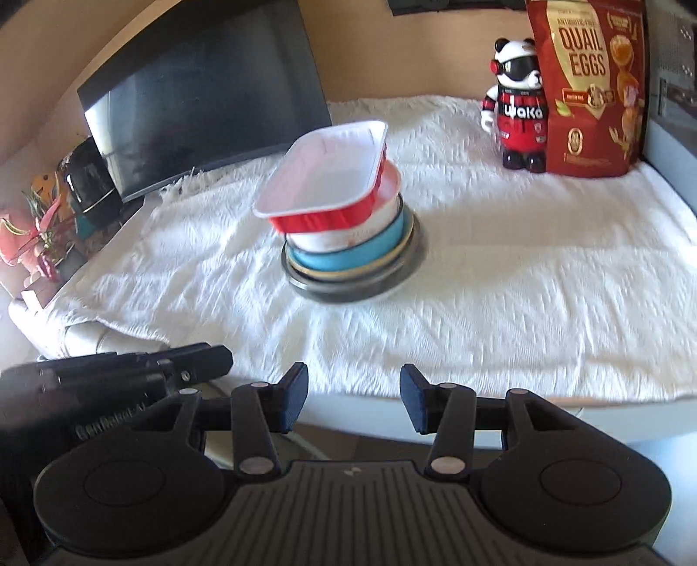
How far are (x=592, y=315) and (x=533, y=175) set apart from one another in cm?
30.6

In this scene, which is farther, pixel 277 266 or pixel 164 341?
pixel 277 266

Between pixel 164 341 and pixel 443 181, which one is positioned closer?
pixel 164 341

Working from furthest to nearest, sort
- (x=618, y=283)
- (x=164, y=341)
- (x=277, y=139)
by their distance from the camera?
1. (x=277, y=139)
2. (x=164, y=341)
3. (x=618, y=283)

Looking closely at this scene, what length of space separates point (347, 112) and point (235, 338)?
51.7 cm

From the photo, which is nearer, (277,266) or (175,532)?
(175,532)

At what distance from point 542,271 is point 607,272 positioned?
0.307 ft

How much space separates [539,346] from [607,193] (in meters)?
0.348

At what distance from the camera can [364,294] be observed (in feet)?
1.139

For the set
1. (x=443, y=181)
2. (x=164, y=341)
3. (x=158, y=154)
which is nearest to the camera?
(x=164, y=341)

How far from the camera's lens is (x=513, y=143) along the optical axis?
0.472 meters

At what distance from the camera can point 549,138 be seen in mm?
435

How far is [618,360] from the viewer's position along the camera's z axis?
24.4 cm

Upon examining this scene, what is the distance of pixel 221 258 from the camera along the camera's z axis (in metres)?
0.525

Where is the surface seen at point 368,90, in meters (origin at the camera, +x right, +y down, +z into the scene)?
(0.033, -0.437, 0.603)

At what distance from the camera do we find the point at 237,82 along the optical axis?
513 millimetres

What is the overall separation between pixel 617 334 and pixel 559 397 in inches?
4.29

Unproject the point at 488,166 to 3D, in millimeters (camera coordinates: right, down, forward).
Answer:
(245, -229, 522)

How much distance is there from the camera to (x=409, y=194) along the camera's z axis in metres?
0.529

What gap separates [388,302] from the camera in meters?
0.385

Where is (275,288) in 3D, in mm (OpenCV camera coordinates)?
(-107, -7, 444)

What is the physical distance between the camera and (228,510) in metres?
0.042

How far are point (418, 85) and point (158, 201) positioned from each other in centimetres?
73.9
